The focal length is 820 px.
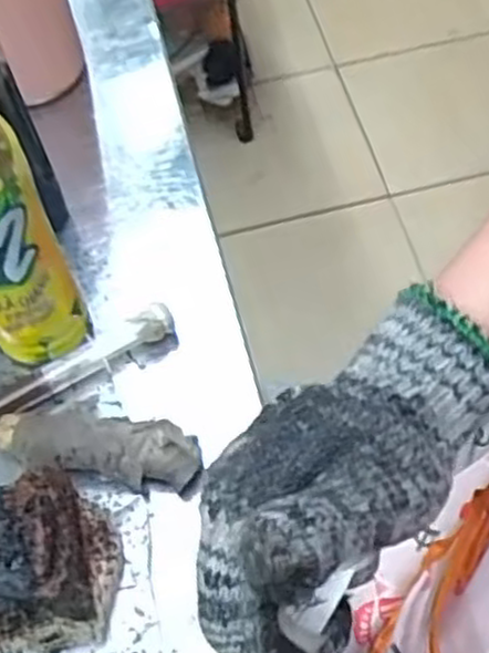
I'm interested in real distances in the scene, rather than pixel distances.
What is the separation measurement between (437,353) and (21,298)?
0.920ft

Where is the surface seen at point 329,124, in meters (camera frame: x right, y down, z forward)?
(0.181, -0.417, 1.795)

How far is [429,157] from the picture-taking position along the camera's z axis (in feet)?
5.815

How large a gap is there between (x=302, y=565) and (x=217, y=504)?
0.201 feet

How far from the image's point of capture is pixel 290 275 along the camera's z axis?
1.556 m

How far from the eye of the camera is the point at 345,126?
5.912 ft

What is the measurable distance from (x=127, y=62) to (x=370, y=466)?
0.659 m

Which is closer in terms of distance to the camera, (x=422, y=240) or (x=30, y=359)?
(x=30, y=359)

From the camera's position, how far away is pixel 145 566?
444 mm

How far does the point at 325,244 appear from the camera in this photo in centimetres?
156.4

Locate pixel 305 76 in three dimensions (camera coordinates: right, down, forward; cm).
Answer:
(13.0, -50.5, 177.4)

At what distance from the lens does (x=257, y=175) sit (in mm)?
1695

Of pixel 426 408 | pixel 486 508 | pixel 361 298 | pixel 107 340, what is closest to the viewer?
pixel 426 408

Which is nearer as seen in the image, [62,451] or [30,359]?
[62,451]

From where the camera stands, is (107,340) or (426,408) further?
(107,340)

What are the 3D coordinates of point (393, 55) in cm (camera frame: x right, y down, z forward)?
(31.7, -56.1, 180.9)

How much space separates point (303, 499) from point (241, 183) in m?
1.476

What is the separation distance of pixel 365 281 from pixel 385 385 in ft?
4.313

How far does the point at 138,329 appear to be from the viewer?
0.527 m

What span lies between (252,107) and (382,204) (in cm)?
33.0

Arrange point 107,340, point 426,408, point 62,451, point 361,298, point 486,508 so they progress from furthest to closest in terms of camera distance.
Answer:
point 361,298
point 107,340
point 62,451
point 486,508
point 426,408

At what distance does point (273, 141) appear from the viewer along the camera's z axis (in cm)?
172.0

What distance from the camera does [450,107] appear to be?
1784 millimetres
